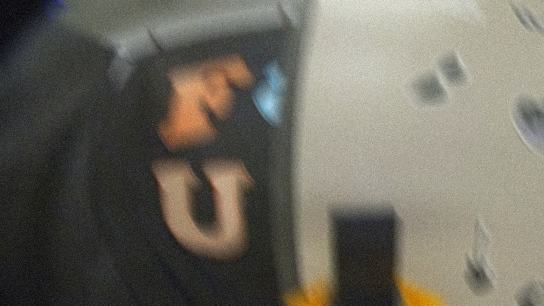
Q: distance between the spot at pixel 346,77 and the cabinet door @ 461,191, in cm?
11.9

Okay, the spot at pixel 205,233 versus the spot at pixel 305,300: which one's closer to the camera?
spot at pixel 305,300

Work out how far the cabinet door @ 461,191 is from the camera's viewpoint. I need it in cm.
13.1

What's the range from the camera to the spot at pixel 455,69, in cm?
14.3

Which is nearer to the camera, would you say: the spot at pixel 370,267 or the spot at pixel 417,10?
spot at pixel 370,267

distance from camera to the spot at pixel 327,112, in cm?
16.4

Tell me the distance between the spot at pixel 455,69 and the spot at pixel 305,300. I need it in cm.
20.2

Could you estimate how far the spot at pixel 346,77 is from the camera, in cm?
16.4

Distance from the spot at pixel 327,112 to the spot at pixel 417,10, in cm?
13.9

